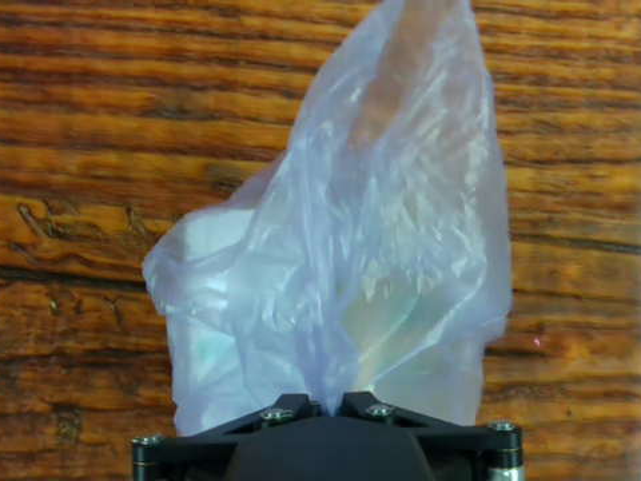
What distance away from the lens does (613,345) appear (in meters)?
0.485

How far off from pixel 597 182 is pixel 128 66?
14.72 inches

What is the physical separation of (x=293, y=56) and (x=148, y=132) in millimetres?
123

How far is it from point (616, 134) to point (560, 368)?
7.56 inches

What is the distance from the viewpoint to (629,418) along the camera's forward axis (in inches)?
19.18

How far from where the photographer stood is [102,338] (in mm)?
459

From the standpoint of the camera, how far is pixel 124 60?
1.492ft

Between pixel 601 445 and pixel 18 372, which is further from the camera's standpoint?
pixel 601 445

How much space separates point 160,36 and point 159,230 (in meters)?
0.144

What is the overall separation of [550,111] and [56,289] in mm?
404

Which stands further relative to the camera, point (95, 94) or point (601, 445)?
point (601, 445)

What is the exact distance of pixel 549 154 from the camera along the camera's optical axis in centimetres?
47.7

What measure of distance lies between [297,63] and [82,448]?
33.5cm

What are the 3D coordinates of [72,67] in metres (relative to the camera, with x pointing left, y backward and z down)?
(0.183, -0.453, -0.128)

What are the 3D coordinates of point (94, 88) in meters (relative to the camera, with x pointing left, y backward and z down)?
(0.168, -0.454, -0.112)

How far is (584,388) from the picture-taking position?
0.484m

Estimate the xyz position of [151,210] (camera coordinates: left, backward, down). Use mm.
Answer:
(128, -459, -23)

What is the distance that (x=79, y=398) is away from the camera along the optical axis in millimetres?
460

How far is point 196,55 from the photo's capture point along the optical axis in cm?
45.8

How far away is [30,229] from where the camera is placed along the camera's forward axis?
45.4 centimetres
